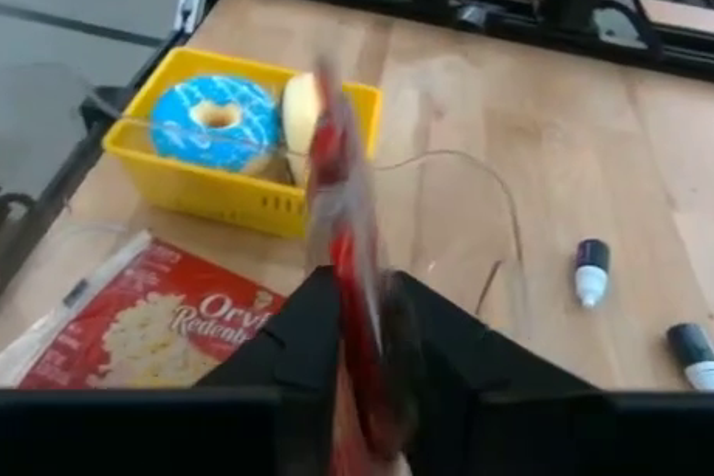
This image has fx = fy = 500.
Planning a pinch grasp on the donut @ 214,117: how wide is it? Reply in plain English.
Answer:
Something like 8 cm.
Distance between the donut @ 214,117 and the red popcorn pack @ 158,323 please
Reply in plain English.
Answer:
Around 13 cm.
